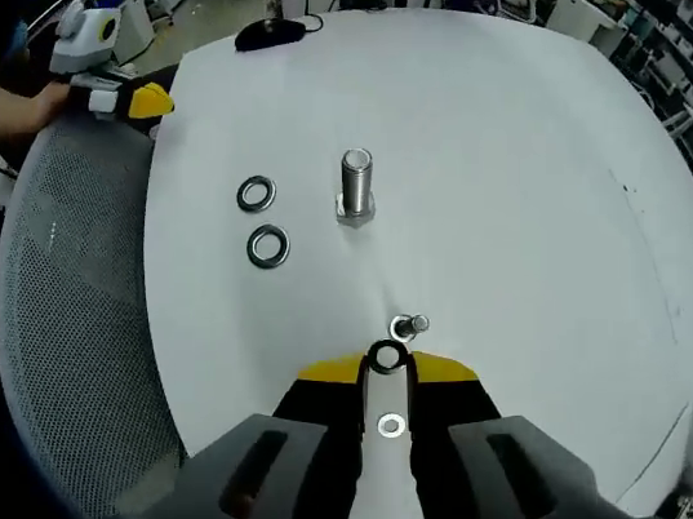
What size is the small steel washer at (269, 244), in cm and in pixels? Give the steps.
Actual span: about 3.5 cm
Endpoints: (258, 267), (278, 227)
Apparent span = sqrt((278 - 258)^2 + (267 - 227)^2) = 45 px
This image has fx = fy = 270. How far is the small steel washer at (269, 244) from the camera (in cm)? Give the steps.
Distance = focal length * actual span / apparent span = 270 * 3.5 / 45 = 21.0 cm
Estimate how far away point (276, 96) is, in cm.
27.3
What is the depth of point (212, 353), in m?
0.168
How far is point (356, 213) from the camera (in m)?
0.207
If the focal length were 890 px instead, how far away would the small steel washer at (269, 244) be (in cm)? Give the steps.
Distance = focal length * actual span / apparent span = 890 * 3.5 / 45 = 69.2 cm
